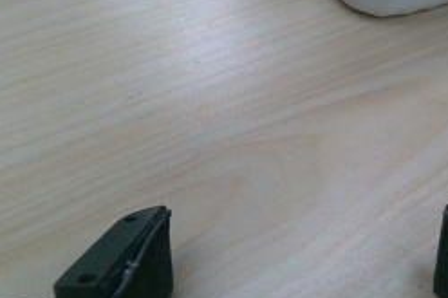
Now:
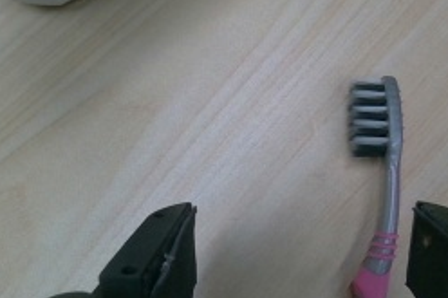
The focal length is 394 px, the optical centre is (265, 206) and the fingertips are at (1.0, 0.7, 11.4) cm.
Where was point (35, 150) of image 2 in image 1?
[337, 112]
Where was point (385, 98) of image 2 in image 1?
out of view
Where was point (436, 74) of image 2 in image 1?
out of view
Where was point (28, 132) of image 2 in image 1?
[333, 97]
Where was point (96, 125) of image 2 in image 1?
[401, 107]
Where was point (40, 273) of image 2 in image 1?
[321, 220]
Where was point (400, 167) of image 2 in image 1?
out of view
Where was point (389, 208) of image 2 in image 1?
out of view
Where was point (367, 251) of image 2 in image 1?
out of view
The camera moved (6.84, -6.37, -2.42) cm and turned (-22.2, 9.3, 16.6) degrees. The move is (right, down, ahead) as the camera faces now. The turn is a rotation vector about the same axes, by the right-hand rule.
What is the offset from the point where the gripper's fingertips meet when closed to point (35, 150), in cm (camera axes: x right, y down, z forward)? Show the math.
In image 1: (337, 112)
Lens distortion: small
Corrected for the turn = (337, 112) rotated by (22.2, -9.3, -16.6) degrees = (220, -83)
Disparity in y = -83 − 150 = -233 px
Pixels from centre = -83 − 206 = -289 px
Depth = (focal length × move down − pixels from centre × move ahead) ÷ disparity = (394 × (-6.37) − (-289) × (-2.42)) ÷ (-233) = (-2509.78 − 699.38) ÷ (-233) = -3209.16 ÷ (-233) = 13.8 cm
Right of the camera = (x − centre x) × depth ÷ focal length = (35 − 265) × 13.8 ÷ 394 = -8.1 cm
Down from the camera = (y − centre y) × depth ÷ focal length = (150 − 206) × 13.8 ÷ 394 = -2.0 cm
From the fingertips = (right, down, depth) − fingertips = (-8.1, -2.0, 13.8) − (1.0, 0.7, 11.4) = (-9.1, -2.7, 2.4) cm
Between the fingers? no
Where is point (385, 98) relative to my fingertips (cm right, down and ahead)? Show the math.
In image 1: out of view, so can't triangulate
Estimated depth ≈ 13.8 cm
Right of the camera = (x − centre x) × depth ÷ focal length = (385 − 265) × 13.8 ÷ 394 = 4.2 cm
Down from the camera = (y − centre y) × depth ÷ focal length = (98 − 206) × 13.8 ÷ 394 = -3.8 cm
From the fingertips = (right, down, depth) − fingertips = (4.2, -3.8, 13.8) − (1.0, 0.7, 11.4) = (3.2, -4.5, 2.4) cm
Between the fingers? no
